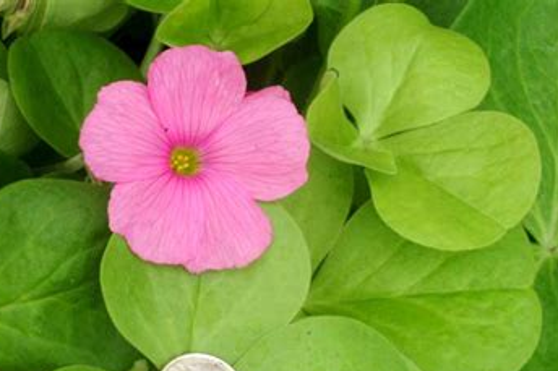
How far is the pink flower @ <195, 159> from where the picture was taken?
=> 0.359 meters
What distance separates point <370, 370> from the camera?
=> 0.357 meters
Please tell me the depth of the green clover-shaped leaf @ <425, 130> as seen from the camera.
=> 0.385 meters
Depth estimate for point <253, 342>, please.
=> 0.361 meters
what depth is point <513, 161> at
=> 0.375 meters
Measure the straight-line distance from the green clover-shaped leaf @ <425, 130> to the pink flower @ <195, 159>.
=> 0.054 meters
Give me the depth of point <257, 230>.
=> 0.353 meters
